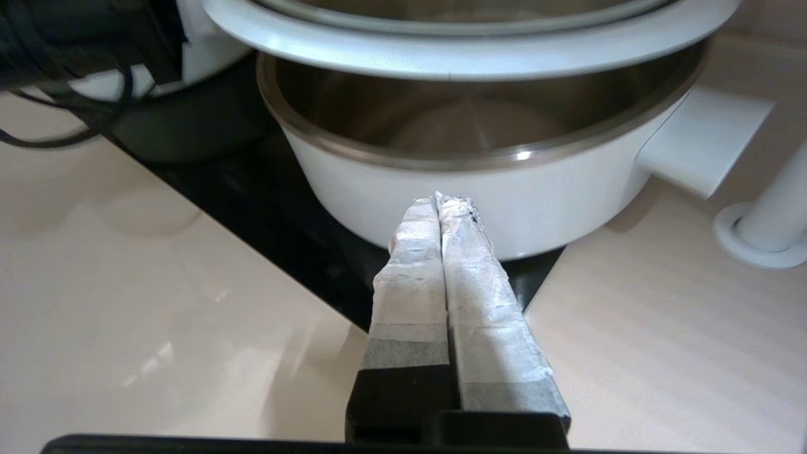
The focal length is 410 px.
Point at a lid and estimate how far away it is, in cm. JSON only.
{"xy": [427, 40], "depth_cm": 18.0}
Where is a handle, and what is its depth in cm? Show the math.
Location: (690, 153)
Edges: (670, 181), (731, 94)
Apparent span = sqrt((731 - 670)^2 + (181 - 94)^2) = 106 px
True span: about 6.2 cm
Distance from the camera = focal length * true span / apparent span = 410 * 6.2 / 106 = 24.0 cm
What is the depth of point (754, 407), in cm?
22.6
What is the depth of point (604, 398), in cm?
23.9
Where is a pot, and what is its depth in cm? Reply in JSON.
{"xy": [547, 147], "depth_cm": 21.0}
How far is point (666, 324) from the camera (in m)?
0.263
